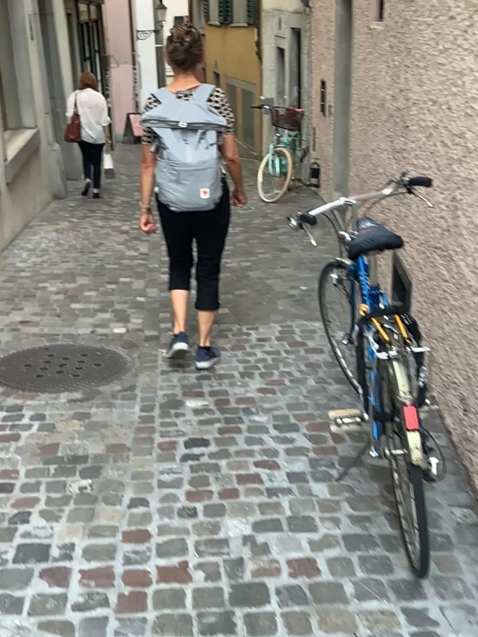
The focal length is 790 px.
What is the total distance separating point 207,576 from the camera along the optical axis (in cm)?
226

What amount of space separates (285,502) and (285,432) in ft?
1.76

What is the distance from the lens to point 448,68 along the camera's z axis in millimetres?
2947

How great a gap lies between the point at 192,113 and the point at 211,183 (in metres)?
0.32

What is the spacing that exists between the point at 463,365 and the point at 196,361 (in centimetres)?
151

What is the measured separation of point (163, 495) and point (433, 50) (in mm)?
2032

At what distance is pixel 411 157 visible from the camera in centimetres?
382

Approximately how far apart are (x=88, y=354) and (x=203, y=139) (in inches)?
49.5

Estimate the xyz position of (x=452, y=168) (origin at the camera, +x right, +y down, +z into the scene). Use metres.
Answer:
(0.78, -0.55, 2.93)

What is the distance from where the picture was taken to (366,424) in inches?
96.0

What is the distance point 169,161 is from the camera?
3.45m

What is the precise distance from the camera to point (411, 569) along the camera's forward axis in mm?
2316

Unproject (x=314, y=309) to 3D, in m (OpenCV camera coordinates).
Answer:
(0.44, -0.05, 4.63)

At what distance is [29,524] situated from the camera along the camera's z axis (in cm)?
248

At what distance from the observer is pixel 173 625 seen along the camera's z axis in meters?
2.07

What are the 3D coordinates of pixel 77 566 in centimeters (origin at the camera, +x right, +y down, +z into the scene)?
(-46, 71, 229)

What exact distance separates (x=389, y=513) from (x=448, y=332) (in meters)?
0.75

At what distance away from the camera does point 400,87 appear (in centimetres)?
401
